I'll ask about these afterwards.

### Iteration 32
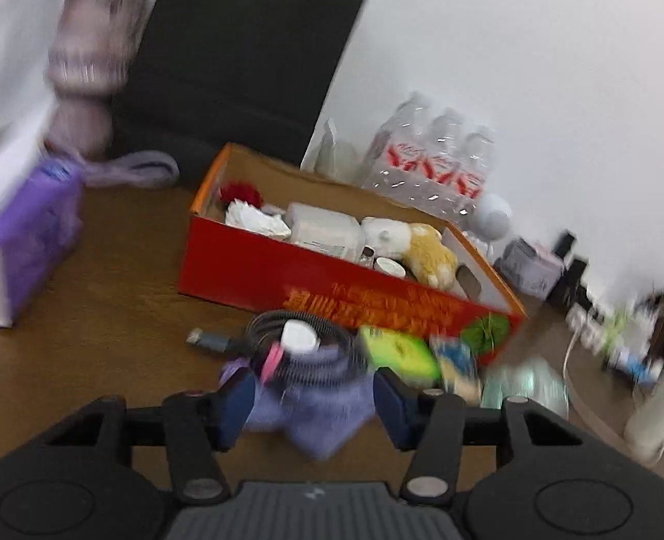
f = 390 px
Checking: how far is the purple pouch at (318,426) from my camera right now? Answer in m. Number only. 0.222
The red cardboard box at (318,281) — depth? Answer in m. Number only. 0.291

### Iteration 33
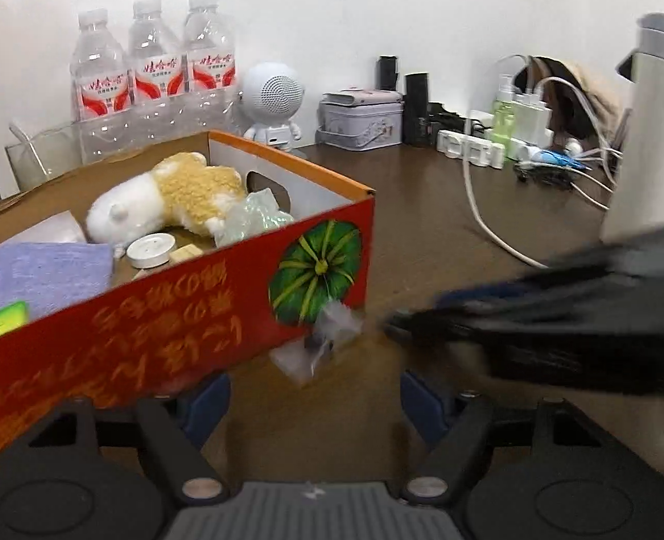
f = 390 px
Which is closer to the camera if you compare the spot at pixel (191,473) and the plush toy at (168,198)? spot at pixel (191,473)
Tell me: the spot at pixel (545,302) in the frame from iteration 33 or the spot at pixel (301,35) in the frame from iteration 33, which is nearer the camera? spot at pixel (545,302) in the frame from iteration 33

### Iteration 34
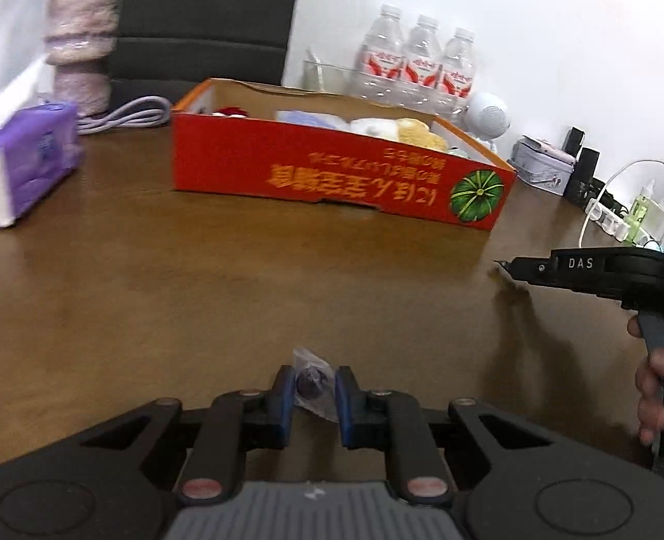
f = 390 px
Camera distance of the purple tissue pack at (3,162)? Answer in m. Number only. 0.188
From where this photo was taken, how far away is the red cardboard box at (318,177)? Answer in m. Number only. 0.318
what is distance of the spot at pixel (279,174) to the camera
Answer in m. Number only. 0.313

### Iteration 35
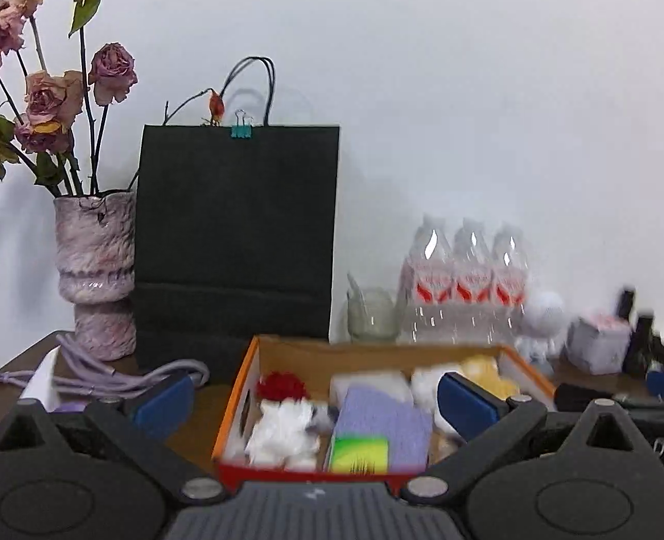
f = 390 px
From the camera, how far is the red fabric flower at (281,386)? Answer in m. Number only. 0.414
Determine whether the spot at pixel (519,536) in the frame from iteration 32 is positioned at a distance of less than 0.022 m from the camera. no
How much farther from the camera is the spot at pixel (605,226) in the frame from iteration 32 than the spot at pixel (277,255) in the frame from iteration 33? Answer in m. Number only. 0.530
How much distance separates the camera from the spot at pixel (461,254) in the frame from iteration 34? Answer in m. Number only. 0.319
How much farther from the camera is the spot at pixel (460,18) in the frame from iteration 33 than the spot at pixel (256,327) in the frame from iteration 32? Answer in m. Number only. 0.342
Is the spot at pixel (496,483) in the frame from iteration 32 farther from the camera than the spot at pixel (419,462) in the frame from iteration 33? no
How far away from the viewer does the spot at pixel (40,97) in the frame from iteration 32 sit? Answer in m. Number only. 0.456
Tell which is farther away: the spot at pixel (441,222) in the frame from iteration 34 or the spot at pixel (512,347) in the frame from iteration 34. spot at pixel (441,222) in the frame from iteration 34
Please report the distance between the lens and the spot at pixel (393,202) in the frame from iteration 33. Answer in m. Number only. 0.360
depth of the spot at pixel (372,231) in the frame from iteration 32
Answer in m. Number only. 0.467
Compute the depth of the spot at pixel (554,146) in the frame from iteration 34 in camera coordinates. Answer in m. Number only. 0.650
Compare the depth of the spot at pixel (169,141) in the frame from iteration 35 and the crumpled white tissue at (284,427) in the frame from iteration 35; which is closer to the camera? crumpled white tissue at (284,427) in the frame from iteration 35
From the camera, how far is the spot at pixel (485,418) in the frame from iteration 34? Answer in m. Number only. 0.086
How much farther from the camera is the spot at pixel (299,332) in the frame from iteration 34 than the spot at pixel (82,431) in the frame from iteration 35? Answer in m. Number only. 0.130
